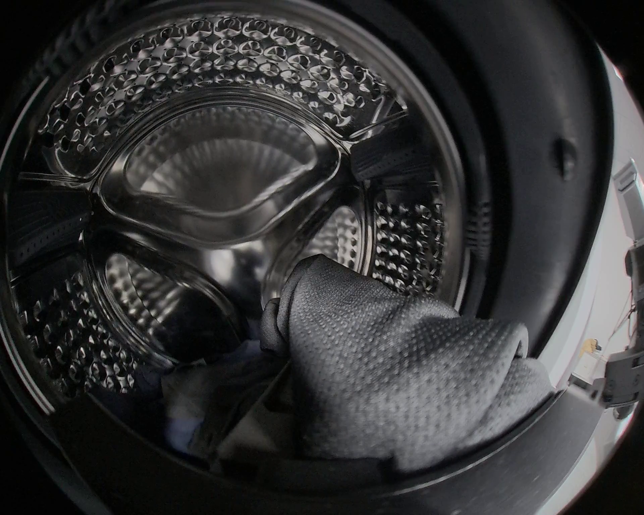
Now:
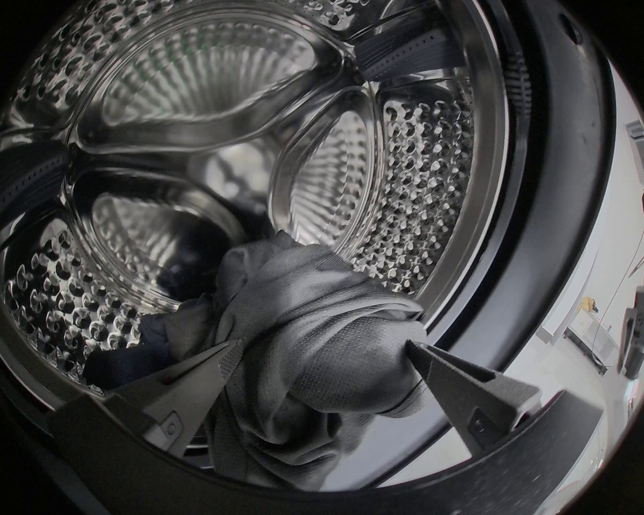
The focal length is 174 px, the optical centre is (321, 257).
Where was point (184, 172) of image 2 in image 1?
[192, 260]
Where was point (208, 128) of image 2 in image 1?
[216, 226]
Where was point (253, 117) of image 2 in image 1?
[255, 221]
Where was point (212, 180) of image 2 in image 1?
[214, 272]
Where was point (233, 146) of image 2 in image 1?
[236, 244]
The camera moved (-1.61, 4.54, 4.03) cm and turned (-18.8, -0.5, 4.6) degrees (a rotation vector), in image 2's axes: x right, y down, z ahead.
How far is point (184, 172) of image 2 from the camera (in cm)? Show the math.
Match in image 1: (192, 260)
Lens distortion: too large to triangulate
Depth by eye ≈ 14.7 cm
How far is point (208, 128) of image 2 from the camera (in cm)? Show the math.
Match in image 1: (216, 226)
Lens distortion: too large to triangulate
Depth by eye ≈ 13.5 cm
